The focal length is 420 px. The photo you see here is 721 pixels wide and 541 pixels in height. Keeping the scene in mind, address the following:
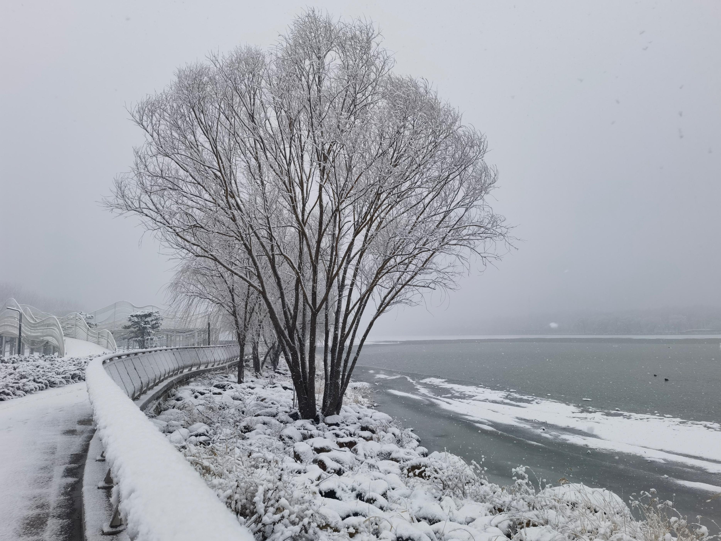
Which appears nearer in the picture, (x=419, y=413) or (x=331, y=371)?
(x=331, y=371)

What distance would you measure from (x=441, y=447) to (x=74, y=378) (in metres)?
12.0

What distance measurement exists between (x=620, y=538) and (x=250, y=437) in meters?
6.59

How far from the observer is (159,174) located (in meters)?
9.79

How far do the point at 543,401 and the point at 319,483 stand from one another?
21.6 m

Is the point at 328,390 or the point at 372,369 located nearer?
the point at 328,390

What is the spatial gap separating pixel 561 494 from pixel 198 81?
34.0ft

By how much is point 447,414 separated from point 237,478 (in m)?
16.4

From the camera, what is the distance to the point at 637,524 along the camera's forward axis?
5.09 m

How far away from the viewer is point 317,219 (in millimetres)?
15031

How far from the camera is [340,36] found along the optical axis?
8.91 meters

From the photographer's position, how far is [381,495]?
5746 mm

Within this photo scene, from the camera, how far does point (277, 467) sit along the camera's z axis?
5.09m

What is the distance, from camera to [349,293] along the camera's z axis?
1118 cm

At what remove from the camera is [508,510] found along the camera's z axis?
5578mm

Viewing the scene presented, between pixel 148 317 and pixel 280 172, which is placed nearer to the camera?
pixel 280 172

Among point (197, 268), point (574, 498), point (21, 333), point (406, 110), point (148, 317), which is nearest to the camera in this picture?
point (574, 498)

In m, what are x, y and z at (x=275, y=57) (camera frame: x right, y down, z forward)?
(-1.87, -4.69, 9.30)

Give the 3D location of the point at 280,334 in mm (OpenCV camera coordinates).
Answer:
(-1923, 1531, 10180)

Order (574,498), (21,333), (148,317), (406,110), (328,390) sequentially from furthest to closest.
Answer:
(148,317)
(21,333)
(328,390)
(406,110)
(574,498)

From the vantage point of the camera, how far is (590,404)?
22.6 metres

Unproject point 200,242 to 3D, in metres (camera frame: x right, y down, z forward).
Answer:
(-3.86, -0.68, 10.22)

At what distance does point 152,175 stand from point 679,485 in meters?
14.7
